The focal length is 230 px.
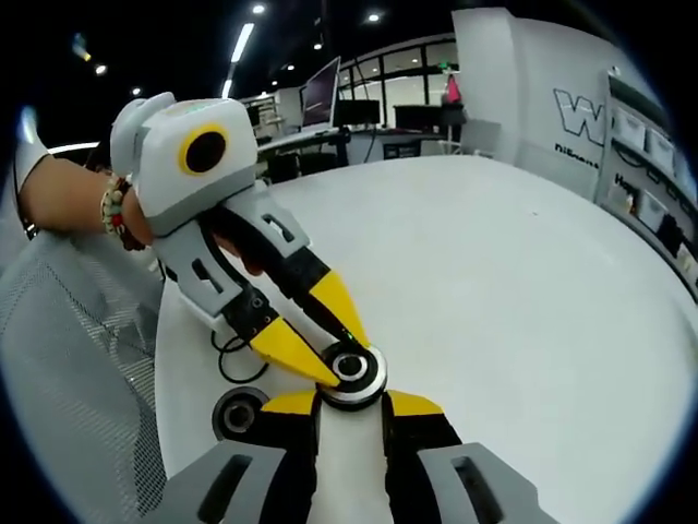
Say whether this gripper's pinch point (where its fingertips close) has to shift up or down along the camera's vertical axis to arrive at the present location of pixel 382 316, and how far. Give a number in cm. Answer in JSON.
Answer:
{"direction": "up", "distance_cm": 3.1}

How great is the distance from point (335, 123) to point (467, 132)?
2.007 metres

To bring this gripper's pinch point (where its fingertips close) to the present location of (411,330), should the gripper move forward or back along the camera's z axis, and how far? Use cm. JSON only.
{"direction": "forward", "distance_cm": 3.9}

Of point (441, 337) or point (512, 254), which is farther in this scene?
point (512, 254)

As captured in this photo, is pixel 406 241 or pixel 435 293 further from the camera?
pixel 406 241

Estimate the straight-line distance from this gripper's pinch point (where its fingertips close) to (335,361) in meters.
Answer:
0.019

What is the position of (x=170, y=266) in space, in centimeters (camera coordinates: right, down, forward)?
(-10.0, -0.6, 9.9)

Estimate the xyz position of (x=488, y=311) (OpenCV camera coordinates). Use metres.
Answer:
(0.115, 0.029, 0.170)

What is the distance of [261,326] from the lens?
106 millimetres

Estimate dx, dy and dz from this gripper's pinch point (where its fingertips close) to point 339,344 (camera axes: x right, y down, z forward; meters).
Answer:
(-0.011, -0.021, 0.010)

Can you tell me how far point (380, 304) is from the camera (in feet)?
0.618

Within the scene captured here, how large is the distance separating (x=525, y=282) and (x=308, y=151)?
2982 millimetres

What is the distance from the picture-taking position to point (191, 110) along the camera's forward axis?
0.217 feet

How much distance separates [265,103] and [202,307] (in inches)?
226.08

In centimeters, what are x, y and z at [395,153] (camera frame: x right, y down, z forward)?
(41.0, -117.1, 193.2)

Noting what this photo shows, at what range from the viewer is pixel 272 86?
360.2cm

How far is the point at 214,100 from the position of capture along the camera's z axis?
76mm

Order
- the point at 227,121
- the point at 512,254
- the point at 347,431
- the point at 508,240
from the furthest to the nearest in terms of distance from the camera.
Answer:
the point at 508,240 → the point at 512,254 → the point at 347,431 → the point at 227,121

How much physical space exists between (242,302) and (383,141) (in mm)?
2157

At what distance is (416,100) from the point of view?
2644 mm

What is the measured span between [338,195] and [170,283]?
317mm

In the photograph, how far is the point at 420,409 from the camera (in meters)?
0.082

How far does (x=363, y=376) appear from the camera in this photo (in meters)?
0.119

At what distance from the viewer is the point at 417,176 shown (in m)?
0.503

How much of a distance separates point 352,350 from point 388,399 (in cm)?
4.0

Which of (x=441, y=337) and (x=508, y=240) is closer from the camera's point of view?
(x=441, y=337)

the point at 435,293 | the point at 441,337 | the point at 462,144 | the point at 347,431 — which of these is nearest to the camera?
the point at 347,431
